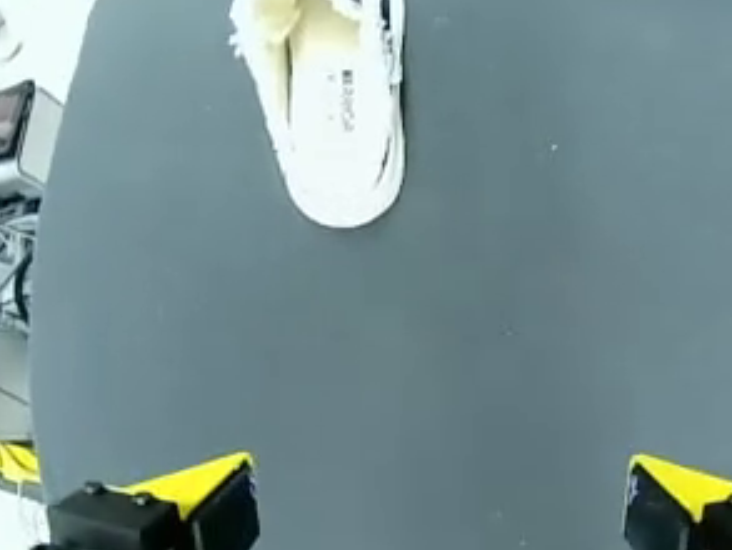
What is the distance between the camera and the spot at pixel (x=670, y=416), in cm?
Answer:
29.2 centimeters
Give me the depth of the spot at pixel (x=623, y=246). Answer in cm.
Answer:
31.8 centimeters
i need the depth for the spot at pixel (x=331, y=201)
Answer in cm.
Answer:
33.4 centimeters
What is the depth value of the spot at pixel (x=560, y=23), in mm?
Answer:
355 millimeters
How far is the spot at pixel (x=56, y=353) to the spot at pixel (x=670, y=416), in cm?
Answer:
45.1 centimeters
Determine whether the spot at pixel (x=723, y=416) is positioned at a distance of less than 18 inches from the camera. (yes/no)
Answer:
yes
